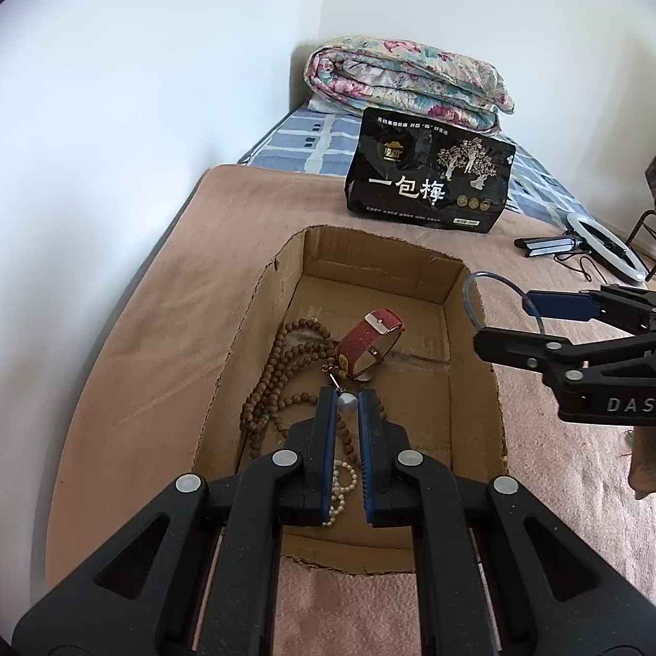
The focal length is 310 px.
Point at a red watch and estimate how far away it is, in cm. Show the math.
Pixel: (369, 338)
Opposite edges: (343, 372), (392, 312)
Size in the image = sqrt((392 - 343)^2 + (372 - 312)^2) = 77 px
Actual size: about 5.6 cm
Distance from the camera = focal length * actual size / size in the image = 310 * 5.6 / 77 = 22.5 cm
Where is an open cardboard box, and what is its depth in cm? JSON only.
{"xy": [477, 413], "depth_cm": 20.3}
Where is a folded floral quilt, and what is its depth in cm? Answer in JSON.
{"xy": [404, 85], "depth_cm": 80.1}
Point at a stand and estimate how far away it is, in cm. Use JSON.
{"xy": [596, 248], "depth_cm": 47.3}
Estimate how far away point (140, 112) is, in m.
0.229
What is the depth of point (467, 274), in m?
0.273
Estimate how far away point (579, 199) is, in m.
1.447
